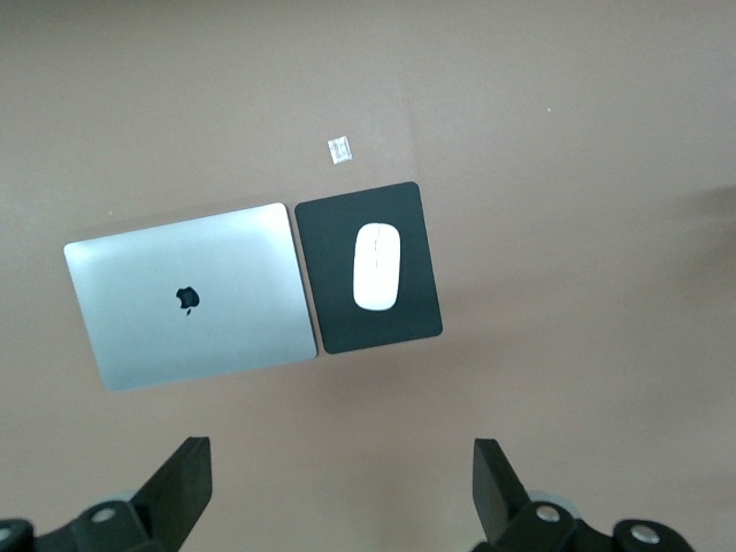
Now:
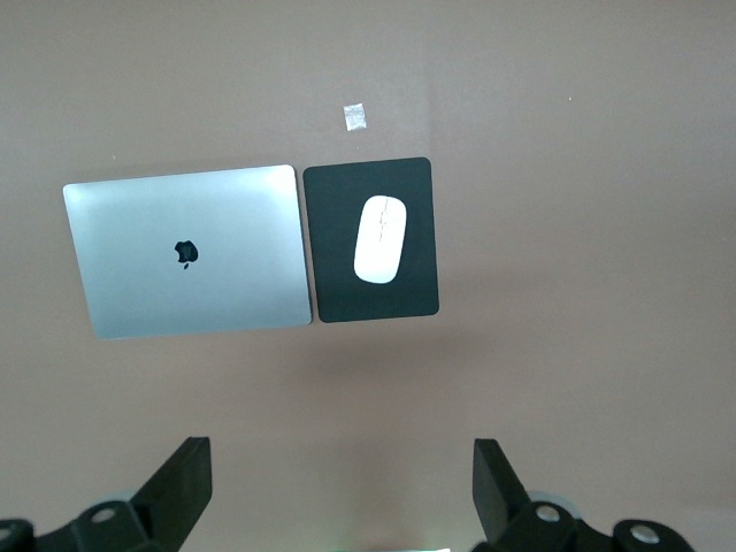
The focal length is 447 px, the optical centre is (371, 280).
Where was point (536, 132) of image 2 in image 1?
[519, 146]
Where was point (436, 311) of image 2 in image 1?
[440, 331]
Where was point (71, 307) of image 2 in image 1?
[81, 363]
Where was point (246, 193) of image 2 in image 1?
[241, 235]
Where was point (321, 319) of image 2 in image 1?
[326, 350]
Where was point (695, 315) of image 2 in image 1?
[702, 309]
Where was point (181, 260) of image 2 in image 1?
[183, 306]
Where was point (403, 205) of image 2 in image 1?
[395, 230]
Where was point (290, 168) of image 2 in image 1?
[281, 206]
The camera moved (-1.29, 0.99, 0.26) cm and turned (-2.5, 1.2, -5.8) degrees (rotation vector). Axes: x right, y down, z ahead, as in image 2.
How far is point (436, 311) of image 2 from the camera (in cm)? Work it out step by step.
In image 1: (440, 331)
Lens distortion: small
Without the rotation = (440, 331) rotated by (2.5, -1.2, 5.8) degrees = (426, 317)
Disparity in x = 426 - 436 = -10 px
Pixels from centre = 426 - 371 = 55 px
Depth = (focal length * move right - pixels from centre * move ahead) / disparity = (447 * (-1.29) - 55 * 0.26) / (-10) = (-576.63 - 14.3) / (-10) = -590.93 / (-10) = 59.1 cm
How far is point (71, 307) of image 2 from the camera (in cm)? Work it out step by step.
In image 1: (81, 363)
Lens distortion: small
Without the rotation = (81, 363) rotated by (2.5, -1.2, 5.8) degrees = (63, 314)
Disparity in x = 63 - 71 = -8 px, too small to triangulate
Depth by eye: about 61.4 cm
